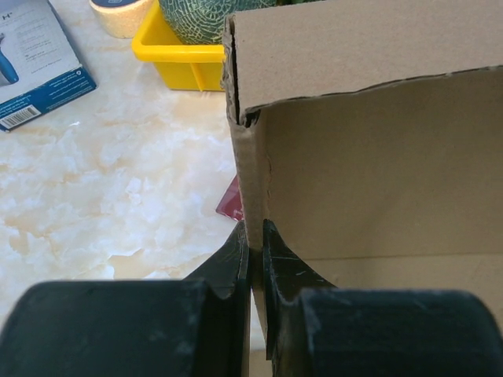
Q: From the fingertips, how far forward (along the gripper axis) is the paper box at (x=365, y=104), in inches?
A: 1.8
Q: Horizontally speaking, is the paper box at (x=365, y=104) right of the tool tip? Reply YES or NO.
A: YES
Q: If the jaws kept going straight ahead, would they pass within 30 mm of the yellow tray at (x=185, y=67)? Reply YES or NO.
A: NO
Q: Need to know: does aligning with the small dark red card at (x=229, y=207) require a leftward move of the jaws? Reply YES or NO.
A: YES
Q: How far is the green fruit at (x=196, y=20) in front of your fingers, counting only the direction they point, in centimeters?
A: 21.8
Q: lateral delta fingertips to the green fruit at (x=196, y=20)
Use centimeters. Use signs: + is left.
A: 5.7
